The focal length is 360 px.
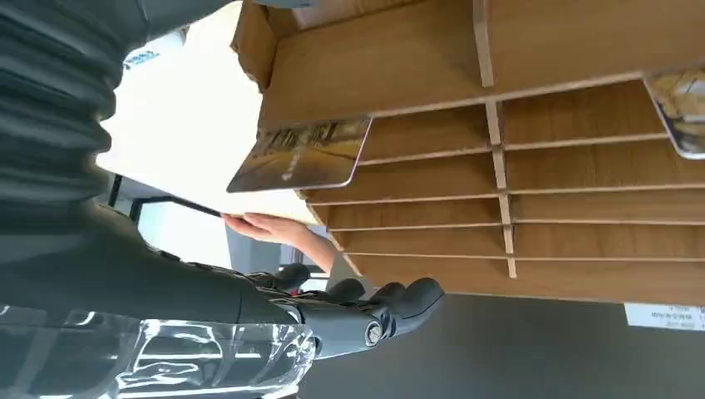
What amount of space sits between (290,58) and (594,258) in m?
0.180

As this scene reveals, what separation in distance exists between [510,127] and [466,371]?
0.224 meters

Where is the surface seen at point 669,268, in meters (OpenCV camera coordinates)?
(0.168, 0.035, 0.189)

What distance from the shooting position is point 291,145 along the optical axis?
150mm

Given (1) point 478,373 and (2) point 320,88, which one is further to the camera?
(1) point 478,373

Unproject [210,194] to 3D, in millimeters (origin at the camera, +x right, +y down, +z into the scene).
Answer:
(-226, -13, 567)

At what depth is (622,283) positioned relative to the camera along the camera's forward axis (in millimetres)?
196

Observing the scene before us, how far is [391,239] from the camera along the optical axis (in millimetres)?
224

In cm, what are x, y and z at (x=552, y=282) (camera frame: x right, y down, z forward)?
(11.6, 4.7, 20.9)

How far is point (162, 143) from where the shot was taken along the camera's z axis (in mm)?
368

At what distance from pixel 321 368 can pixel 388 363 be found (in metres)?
0.067

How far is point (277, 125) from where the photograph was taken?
0.528ft

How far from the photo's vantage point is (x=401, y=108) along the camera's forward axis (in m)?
0.136

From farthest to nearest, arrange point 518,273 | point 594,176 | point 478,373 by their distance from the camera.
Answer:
1. point 478,373
2. point 518,273
3. point 594,176

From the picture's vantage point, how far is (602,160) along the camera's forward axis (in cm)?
14.8

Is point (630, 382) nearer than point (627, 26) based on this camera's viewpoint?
No

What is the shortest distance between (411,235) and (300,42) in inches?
4.88

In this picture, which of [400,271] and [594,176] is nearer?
[594,176]

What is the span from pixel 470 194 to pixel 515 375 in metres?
0.192

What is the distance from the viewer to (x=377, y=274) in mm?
250

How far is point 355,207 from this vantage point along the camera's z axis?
21.5 centimetres

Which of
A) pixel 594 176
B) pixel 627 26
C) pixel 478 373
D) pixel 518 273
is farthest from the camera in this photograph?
pixel 478 373

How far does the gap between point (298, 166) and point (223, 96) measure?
0.165m
